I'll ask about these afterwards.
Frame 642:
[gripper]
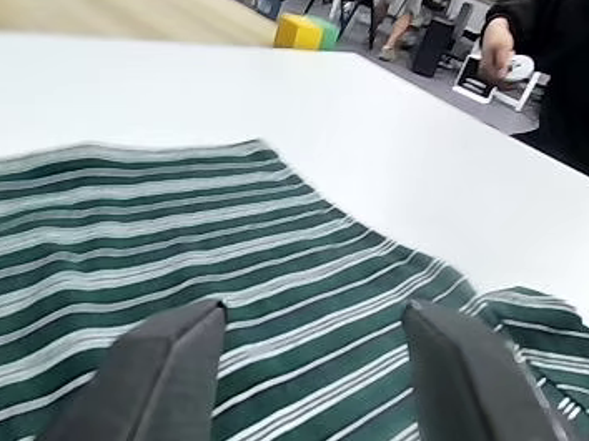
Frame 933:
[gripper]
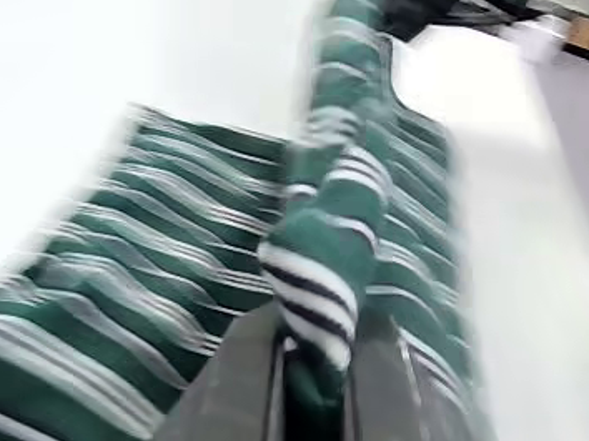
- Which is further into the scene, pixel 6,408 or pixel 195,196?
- Pixel 195,196
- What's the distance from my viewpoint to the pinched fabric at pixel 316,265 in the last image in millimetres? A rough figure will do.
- Around 69 mm
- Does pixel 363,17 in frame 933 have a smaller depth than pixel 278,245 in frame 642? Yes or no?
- Yes
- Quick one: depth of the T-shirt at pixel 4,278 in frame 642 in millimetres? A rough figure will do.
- Around 216 mm
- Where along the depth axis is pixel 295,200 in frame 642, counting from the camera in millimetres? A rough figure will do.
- Around 362 mm
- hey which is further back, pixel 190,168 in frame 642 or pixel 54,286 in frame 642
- Pixel 190,168 in frame 642
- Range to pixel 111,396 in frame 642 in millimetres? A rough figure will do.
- Around 62 mm
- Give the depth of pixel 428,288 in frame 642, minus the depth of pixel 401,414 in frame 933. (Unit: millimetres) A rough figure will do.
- 247 mm
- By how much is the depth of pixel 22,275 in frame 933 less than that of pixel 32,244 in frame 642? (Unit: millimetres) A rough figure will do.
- 62 mm
